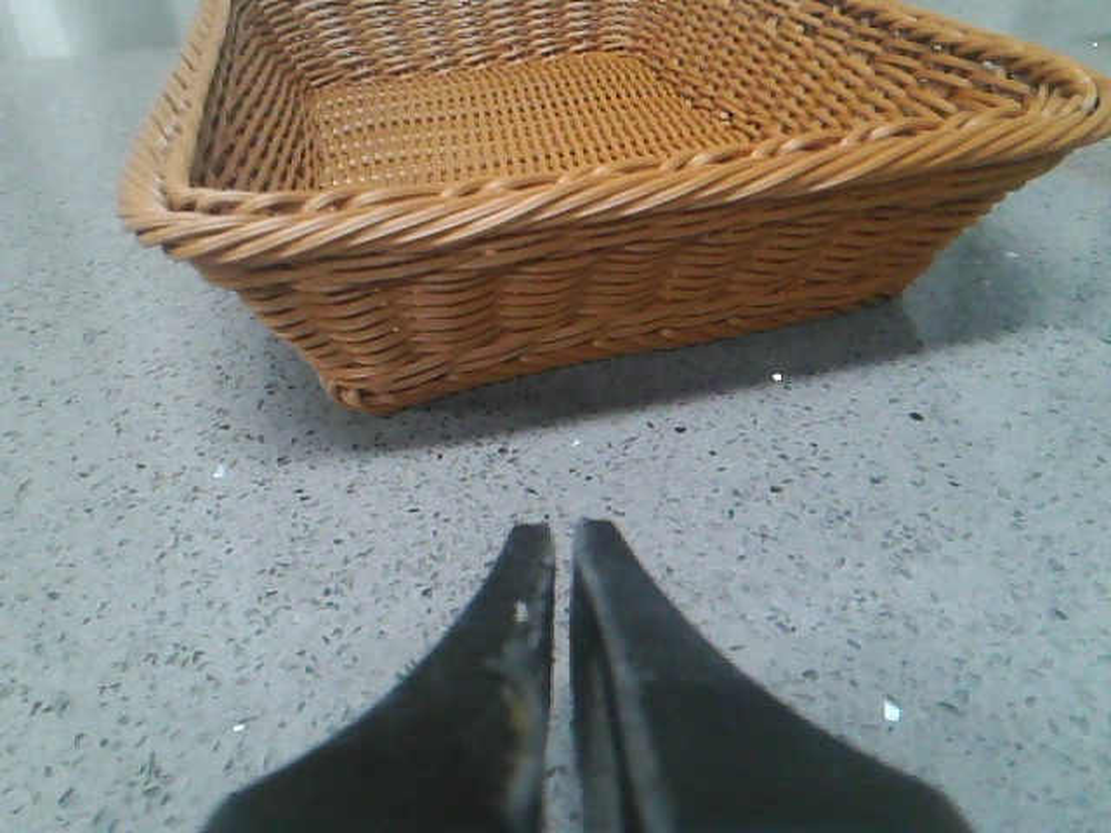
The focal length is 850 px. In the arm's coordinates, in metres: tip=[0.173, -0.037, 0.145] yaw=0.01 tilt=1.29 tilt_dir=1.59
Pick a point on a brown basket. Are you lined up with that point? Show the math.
Brown basket: at (457, 195)
Where the gripper would land if lowered straight down: (552, 779)
Gap right in the picture ≈ -0.020 m
Gap up in the picture ≈ 0.088 m
Picture right, in the arm's axes = (cos(yaw), sin(yaw)) = (cos(0.01), sin(0.01)) = (1.000, 0.010)
Picture up, in the arm's axes = (-sin(yaw), cos(yaw)) = (-0.010, 1.000)
Move = gap right × picture right + gap up × picture up = -0.020 × (1.000, 0.010) + 0.088 × (-0.010, 1.000) = (-0.021, 0.088) m
Target = tip + move = (0.173, -0.037) + (-0.021, 0.088) = (0.152, 0.051) m
Distance to move = √((-0.021)² + 0.088²) = 0.090 m
Lined up (within 0.02 m)? 0.090 ≥ 0.02, so no
